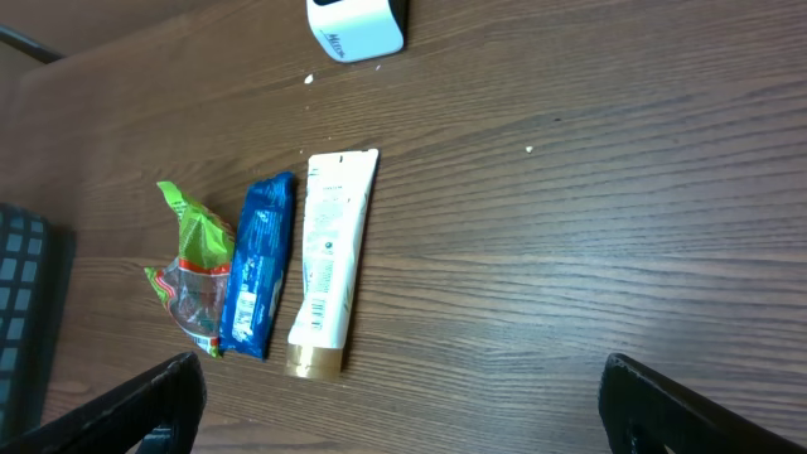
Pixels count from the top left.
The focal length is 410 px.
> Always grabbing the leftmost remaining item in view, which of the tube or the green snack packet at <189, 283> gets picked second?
the tube
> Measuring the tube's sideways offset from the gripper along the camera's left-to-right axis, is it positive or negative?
negative
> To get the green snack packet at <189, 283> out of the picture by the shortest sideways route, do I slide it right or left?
left
